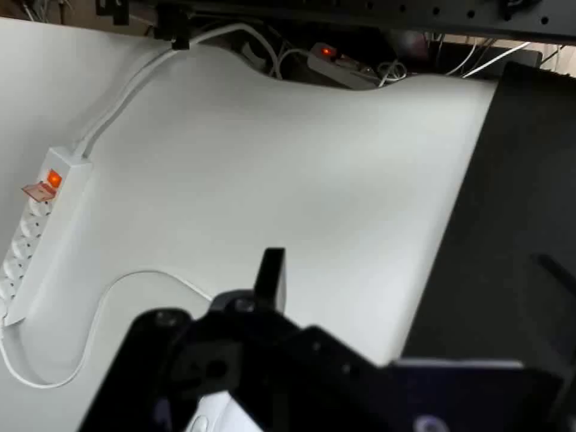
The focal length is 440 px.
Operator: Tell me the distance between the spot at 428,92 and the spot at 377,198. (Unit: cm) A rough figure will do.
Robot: 14
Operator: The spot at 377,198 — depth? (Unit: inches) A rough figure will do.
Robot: 21
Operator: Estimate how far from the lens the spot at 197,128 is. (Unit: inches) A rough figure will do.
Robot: 24
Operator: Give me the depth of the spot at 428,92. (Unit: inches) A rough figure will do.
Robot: 20
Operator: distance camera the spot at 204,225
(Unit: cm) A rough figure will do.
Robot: 63
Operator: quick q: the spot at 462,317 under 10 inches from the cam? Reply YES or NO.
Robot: NO
